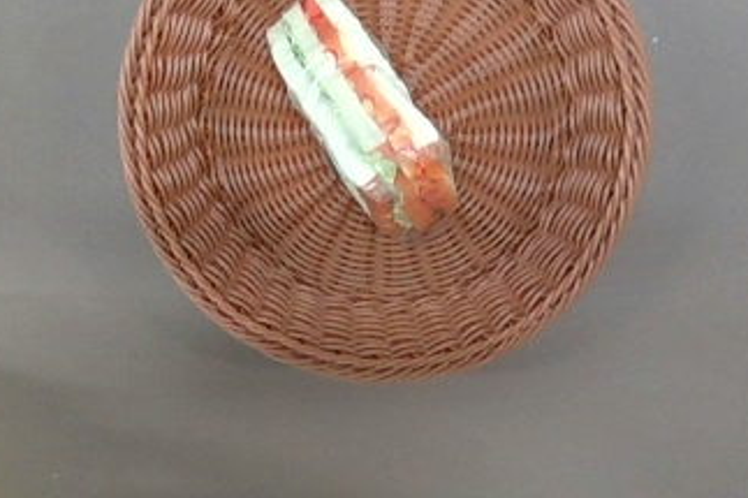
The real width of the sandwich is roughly 5.0 centimeters.
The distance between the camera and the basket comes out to 52.6 centimeters.
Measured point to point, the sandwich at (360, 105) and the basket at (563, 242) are 15.9 centimeters apart.
